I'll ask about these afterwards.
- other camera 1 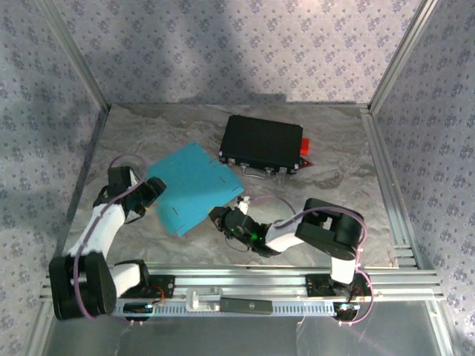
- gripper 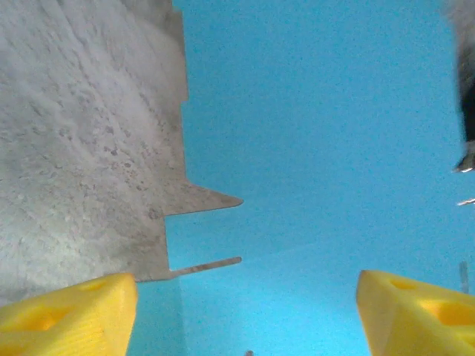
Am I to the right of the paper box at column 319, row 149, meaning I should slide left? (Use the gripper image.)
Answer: No.
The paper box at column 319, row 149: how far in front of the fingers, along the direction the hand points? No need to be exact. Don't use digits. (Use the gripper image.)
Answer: Thirteen centimetres.
